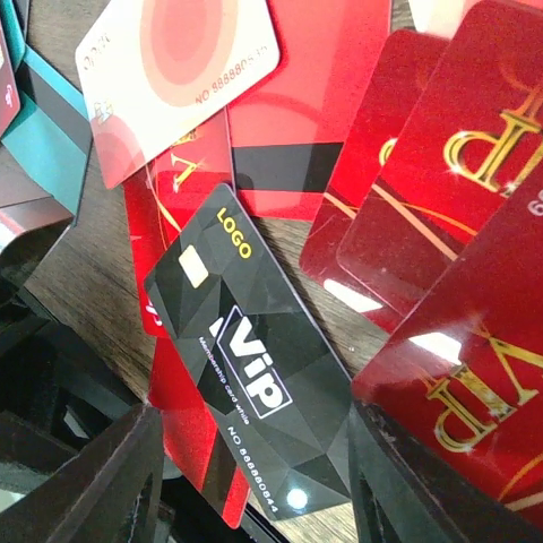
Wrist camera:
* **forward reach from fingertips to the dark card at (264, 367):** 2.6 centimetres
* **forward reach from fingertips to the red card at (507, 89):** 0.5 centimetres
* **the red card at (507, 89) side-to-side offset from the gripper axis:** right: 4.0 centimetres
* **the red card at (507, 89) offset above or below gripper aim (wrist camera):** up: 6.8 centimetres
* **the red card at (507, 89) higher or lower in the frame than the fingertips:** higher
